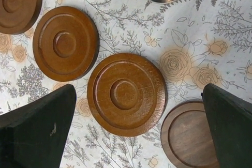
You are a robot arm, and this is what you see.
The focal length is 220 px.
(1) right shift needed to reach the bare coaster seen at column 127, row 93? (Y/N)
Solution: N
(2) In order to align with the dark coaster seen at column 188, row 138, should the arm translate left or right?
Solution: It's right for the dark coaster seen at column 188, row 138.
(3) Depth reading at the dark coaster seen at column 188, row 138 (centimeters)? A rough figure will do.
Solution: About 27 cm.
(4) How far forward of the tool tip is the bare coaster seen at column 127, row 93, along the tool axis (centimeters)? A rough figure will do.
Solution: Around 7 cm forward.
